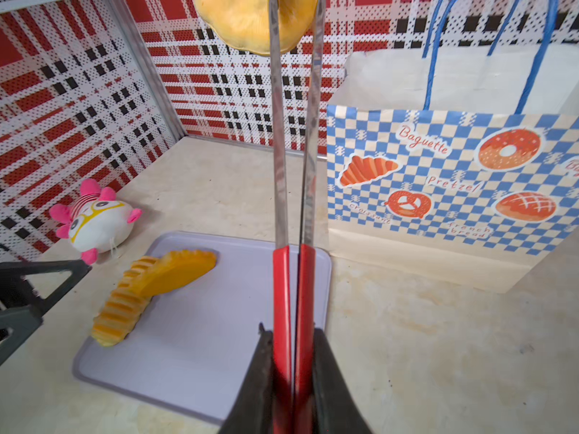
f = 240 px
For this image, is the open checkered paper bag located at (448, 181) less than 660 mm away from the camera?
A: Yes
B: No
A
For this image, is the lilac tray located at (204, 356) less than 200 mm away from the camera?
A: Yes
B: No
B
For this image, is the spot at pixel (119, 181) less than 600 mm away from the camera?
A: No
B: Yes
A
For this image, is the spot at pixel (265, 117) less than 340 mm away from the camera?
A: No
B: Yes
A
For this image, is the spot at pixel (30, 16) less than 360 mm away from the camera?
A: No
B: Yes
A
For this image, is the spot at pixel (4, 37) less than 300 mm away from the camera?
A: No
B: Yes
A
